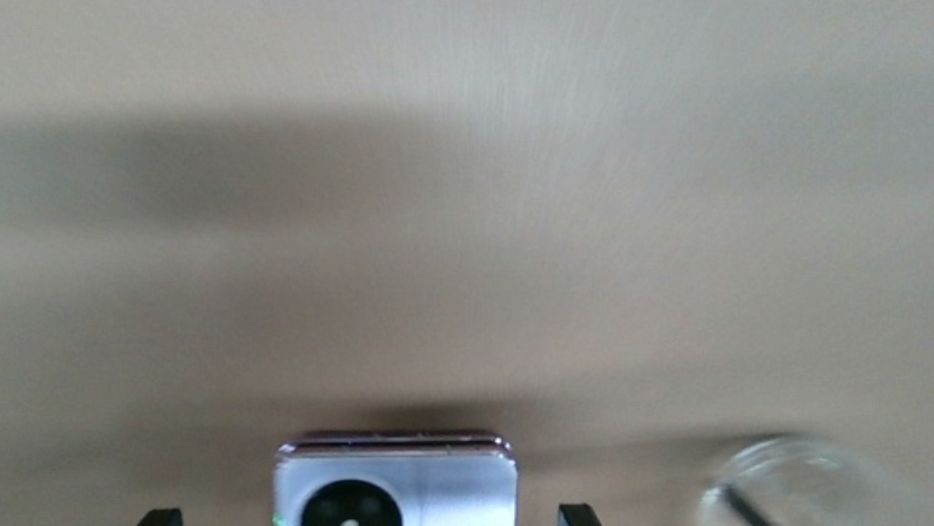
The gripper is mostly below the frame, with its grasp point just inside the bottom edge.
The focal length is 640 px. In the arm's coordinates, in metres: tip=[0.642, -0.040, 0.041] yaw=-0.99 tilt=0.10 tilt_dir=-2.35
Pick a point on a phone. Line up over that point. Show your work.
Phone: at (397, 520)
Spot straight below the gripper: (375, 443)
Error right in the image ≈ 0.007 m
Error up in the image ≈ -0.026 m
Image right, in the arm's axes = (cos(yaw), sin(yaw)) = (cos(-0.99), sin(-0.99)) = (0.549, -0.836)
Image up, in the arm's axes = (-sin(yaw), cos(yaw)) = (0.836, 0.549)
Move = error right × image right + error up × image up = 0.007 × (0.549, -0.836) + (-0.026) × (0.836, 0.549) = (-0.018, -0.020) m
New position = tip + move = (0.642, -0.040) + (-0.018, -0.020) = (0.624, -0.060) m
Distance to move = √((-0.018)² + (-0.020)²) = 0.027 m
Lined up to begin with (within 0.02 m)? 0.027 ≥ 0.02, so no
